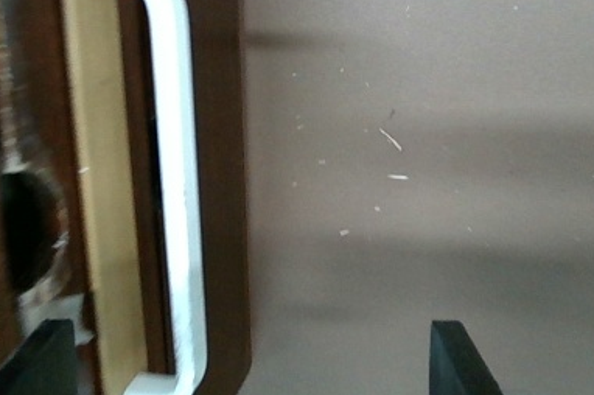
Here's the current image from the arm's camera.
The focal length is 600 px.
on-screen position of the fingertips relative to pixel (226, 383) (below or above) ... above
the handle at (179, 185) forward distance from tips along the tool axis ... 4 cm
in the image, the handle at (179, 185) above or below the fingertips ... above
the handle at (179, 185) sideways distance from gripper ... 3 cm left
